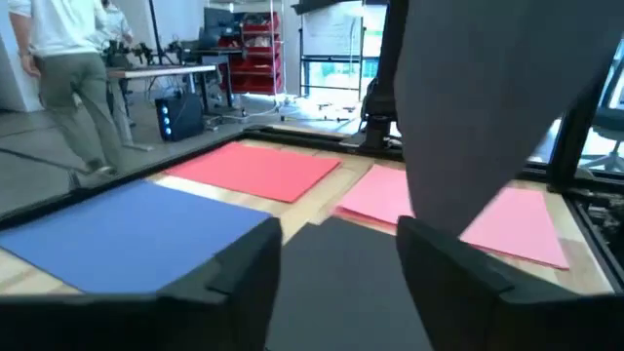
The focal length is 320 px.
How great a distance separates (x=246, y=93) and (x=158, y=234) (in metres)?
5.171

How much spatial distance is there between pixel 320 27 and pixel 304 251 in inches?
201.06

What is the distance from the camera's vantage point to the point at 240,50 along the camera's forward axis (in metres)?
4.596

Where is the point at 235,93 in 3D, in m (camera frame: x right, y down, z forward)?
(-1.324, -1.433, 5.307)

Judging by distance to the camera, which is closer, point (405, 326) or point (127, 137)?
point (405, 326)

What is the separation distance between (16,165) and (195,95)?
185.4 cm

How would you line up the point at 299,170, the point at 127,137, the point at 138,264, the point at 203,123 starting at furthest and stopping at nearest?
the point at 203,123 → the point at 127,137 → the point at 299,170 → the point at 138,264

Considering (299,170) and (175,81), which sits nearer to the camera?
(299,170)

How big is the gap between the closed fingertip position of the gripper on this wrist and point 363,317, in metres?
0.233

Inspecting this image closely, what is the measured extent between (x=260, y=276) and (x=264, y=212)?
439 millimetres

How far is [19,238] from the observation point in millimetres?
424

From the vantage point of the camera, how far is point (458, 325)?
0.071m

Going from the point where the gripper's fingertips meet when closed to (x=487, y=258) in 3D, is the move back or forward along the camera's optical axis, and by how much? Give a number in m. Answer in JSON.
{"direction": "back", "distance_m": 0.036}

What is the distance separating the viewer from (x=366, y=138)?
75.2 centimetres

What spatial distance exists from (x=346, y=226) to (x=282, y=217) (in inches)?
3.97

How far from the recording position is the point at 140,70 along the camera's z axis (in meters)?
3.162

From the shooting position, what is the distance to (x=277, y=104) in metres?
5.323

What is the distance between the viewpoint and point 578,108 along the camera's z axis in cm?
53.6

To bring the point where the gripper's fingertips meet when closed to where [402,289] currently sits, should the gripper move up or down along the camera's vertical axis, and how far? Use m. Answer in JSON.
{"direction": "down", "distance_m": 0.102}

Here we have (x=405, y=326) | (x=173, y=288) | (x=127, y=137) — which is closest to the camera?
(x=173, y=288)

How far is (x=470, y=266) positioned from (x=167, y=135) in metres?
4.043

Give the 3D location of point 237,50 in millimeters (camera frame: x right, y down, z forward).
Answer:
(-1112, -1856, 4559)

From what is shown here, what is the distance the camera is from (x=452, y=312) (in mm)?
73

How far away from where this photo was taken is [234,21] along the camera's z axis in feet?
14.978

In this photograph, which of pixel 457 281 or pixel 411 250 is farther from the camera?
pixel 411 250

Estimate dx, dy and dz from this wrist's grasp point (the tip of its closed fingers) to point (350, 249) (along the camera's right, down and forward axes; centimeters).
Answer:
(3.8, 7.4, 30.5)

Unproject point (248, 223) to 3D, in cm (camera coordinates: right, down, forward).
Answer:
(-9.8, 6.8, 47.1)
